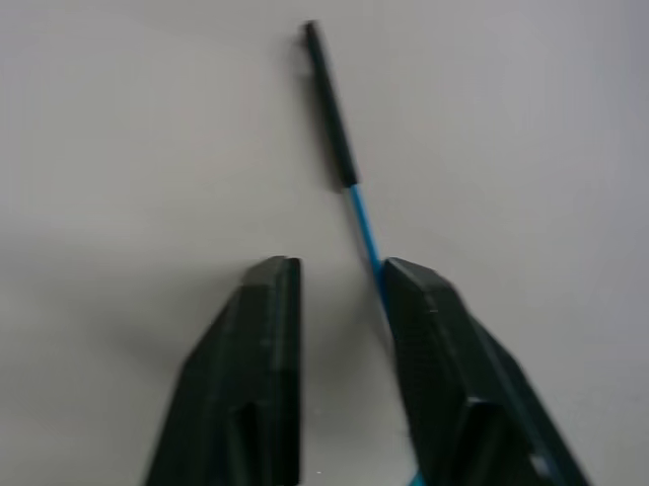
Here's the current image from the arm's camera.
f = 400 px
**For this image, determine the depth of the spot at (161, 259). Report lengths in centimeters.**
9.5 cm

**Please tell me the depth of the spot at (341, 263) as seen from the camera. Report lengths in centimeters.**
10.3 cm

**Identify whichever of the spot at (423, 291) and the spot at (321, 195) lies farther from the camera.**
the spot at (321, 195)

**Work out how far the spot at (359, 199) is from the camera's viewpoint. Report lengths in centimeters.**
10.2 cm

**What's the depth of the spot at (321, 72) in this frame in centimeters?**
9.7 cm

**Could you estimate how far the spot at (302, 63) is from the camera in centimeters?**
10.0 cm

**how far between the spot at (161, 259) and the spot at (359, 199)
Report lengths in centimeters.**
5.1 cm

